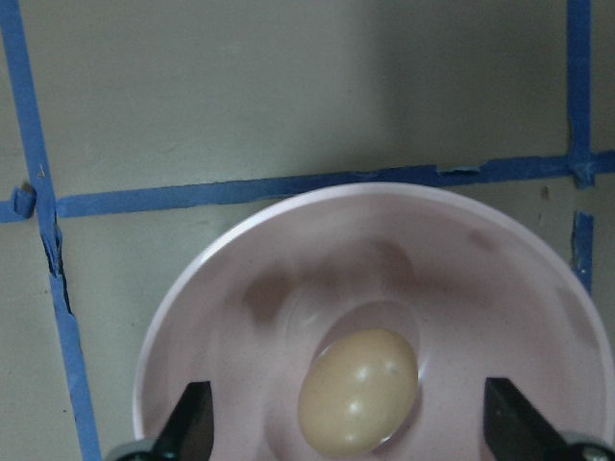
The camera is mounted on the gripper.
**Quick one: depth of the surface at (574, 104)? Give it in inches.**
Along the camera's viewing axis, the surface at (574, 104) is 7.5 in out.

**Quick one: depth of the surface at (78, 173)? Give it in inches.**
Along the camera's viewing axis, the surface at (78, 173) is 7.8 in out.

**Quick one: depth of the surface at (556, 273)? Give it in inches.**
Along the camera's viewing axis, the surface at (556, 273) is 5.2 in out.

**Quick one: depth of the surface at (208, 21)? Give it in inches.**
Along the camera's viewing axis, the surface at (208, 21) is 7.3 in out.

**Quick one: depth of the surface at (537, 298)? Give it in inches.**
Along the camera's viewing axis, the surface at (537, 298) is 5.9 in out.

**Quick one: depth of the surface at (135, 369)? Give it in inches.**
Along the camera's viewing axis, the surface at (135, 369) is 8.4 in out.

